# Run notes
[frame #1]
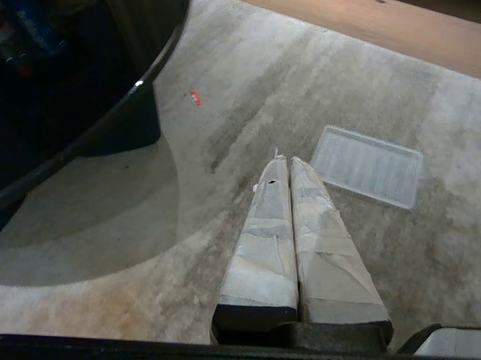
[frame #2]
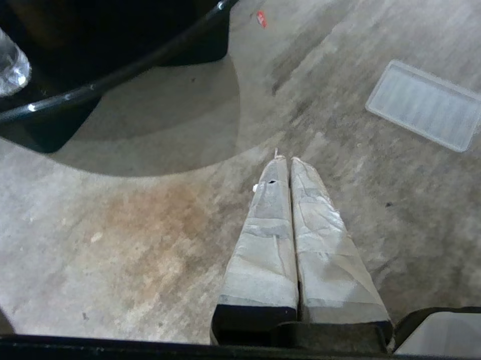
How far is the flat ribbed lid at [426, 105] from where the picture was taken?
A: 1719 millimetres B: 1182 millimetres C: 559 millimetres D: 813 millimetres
D
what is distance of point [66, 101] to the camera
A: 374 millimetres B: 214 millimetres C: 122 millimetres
A
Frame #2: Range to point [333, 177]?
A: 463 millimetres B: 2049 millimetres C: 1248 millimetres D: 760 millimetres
D
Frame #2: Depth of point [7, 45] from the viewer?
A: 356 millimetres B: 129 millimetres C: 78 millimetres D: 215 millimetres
A
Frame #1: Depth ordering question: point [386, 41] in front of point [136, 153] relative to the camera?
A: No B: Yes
A
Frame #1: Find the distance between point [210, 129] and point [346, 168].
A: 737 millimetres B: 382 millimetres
B
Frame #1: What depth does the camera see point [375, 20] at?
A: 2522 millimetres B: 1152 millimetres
B
